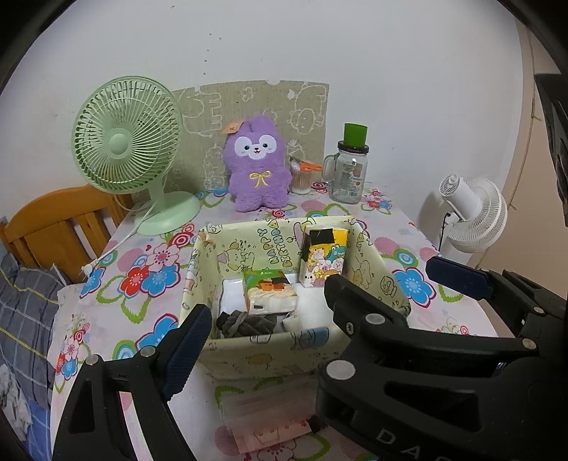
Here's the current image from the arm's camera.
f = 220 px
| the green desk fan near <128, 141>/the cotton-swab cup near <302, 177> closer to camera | the green desk fan |
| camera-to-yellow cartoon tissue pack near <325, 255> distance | 10.1 inches |
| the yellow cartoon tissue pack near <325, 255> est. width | 2.1 inches |
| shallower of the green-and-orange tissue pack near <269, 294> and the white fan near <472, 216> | the green-and-orange tissue pack |
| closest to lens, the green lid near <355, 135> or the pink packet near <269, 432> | the pink packet |
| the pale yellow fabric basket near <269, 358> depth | 6.0 inches |
